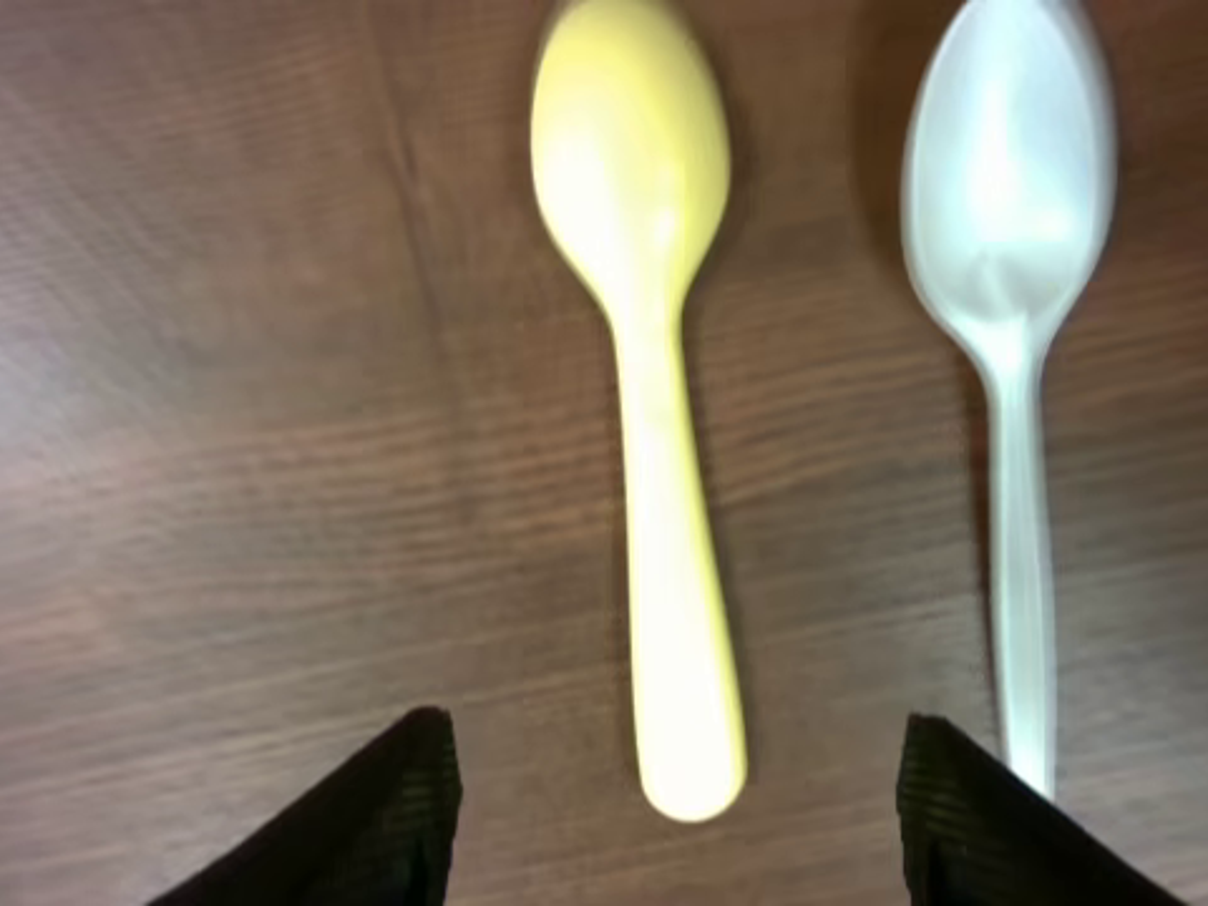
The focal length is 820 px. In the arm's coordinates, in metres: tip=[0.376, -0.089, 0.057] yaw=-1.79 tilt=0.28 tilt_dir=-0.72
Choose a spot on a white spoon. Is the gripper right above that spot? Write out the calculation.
White spoon: at (1012, 134)
Where the gripper would land: (632, 569)
Error right in the picture ≈ 0.064 m
Error up in the picture ≈ 0.080 m
Picture right, in the arm's axes = (cos(yaw), sin(yaw)) = (cos(-1.79), sin(-1.79)) = (-0.217, -0.976)
Picture up, in the arm's axes = (-sin(yaw), cos(yaw)) = (0.976, -0.217)
Move = error right * picture right + error up * picture up = 0.064 * (-0.217, -0.976) + 0.080 * (0.976, -0.217) = (0.064, -0.080) m
Goal = tip + move = (0.376, -0.089) + (0.064, -0.080) = (0.440, -0.169) m
Length of the move = sqrt(0.064^2 + (-0.080)^2) = 0.102 m
Lined up (within 0.02 m)? 0.102 >= 0.02, so no
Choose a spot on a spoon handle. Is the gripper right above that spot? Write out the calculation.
Spoon handle: at (680, 655)
Where the gripper would land: (632, 569)
Error right in the picture ≈ 0.009 m
Error up in the picture ≈ -0.017 m
Picture right, in the arm's axes = (cos(yaw), sin(yaw)) = (cos(-1.79), sin(-1.79)) = (-0.217, -0.976)
Picture up, in the arm's axes = (-sin(yaw), cos(yaw)) = (0.976, -0.217)
Move = error right * picture right + error up * picture up = 0.009 * (-0.217, -0.976) + (-0.017) * (0.976, -0.217) = (-0.019, -0.005) m
Goal = tip + move = (0.376, -0.089) + (-0.019, -0.005) = (0.357, -0.094) m
Length of the move = sqrt((-0.019)^2 + (-0.005)^2) = 0.01965 m
Lined up (within 0.02 m)? 0.01965 < 0.02, so yes
